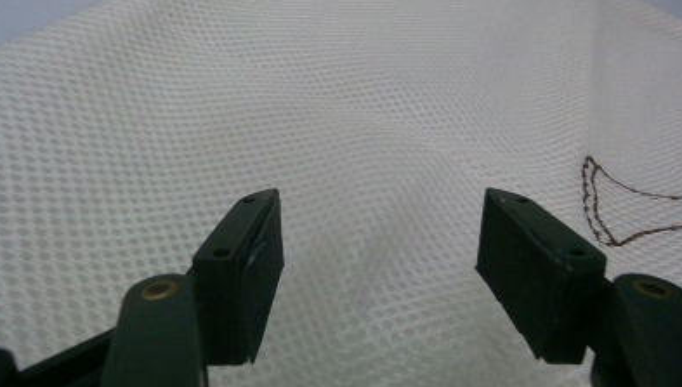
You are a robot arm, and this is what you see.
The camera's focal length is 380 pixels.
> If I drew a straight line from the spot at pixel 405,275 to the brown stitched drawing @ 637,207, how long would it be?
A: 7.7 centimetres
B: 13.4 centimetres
B
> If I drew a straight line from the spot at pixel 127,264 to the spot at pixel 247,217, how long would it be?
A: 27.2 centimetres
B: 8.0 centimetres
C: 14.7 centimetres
B
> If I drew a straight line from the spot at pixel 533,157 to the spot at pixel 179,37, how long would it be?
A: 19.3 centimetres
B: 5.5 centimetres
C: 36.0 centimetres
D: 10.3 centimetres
A
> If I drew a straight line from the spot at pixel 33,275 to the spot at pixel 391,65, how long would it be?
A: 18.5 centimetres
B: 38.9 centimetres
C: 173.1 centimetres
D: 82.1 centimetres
A
